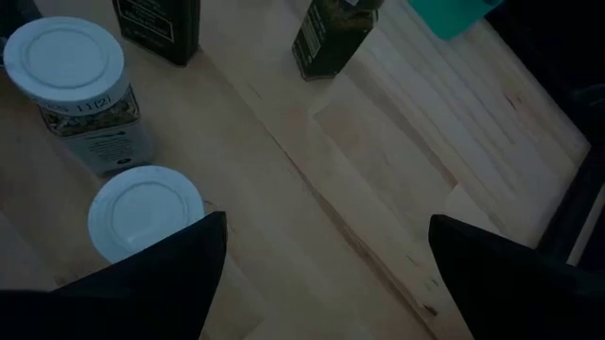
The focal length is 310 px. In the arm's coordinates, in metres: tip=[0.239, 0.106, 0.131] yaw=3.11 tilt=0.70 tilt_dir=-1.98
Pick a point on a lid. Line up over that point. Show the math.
Lid: at (147, 203)
Spot straight below the gripper: (263, 243)
Gap right in the picture ≈ -0.068 m
Gap up in the picture ≈ 0.010 m
Picture right, in the arm's axes = (cos(yaw), sin(yaw)) = (cos(3.11), sin(3.11)) = (-1.000, 0.032)
Picture up, in the arm's axes = (-sin(yaw), cos(yaw)) = (-0.032, -1.000)
Move = gap right · picture right + gap up · picture up = -0.068 · (-1.000, 0.032) + 0.010 · (-0.032, -1.000) = (0.068, -0.012) m
New position = tip + move = (0.239, 0.106) + (0.068, -0.012) = (0.307, 0.094) m
Length of the move = √(0.068² + (-0.012)²) = 0.069 m
Lined up before the move (within 0.02 m)? 0.069 ≥ 0.02, so no
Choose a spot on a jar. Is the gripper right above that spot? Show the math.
Jar: at (63, 55)
Spot straight below the gripper: (263, 243)
Gap right in the picture ≈ -0.111 m
Gap up in the picture ≈ 0.075 m
Picture right, in the arm's axes = (cos(yaw), sin(yaw)) = (cos(3.11), sin(3.11)) = (-1.000, 0.032)
Picture up, in the arm's axes = (-sin(yaw), cos(yaw)) = (-0.032, -1.000)
Move = gap right · picture right + gap up · picture up = -0.111 · (-1.000, 0.032) + 0.075 · (-0.032, -1.000) = (0.109, -0.079) m
New position = tip + move = (0.239, 0.106) + (0.109, -0.079) = (0.348, 0.027) m
Length of the move = √(0.109² + (-0.079)²) = 0.135 m
Lined up (within 0.02 m)? 0.135 ≥ 0.02, so no
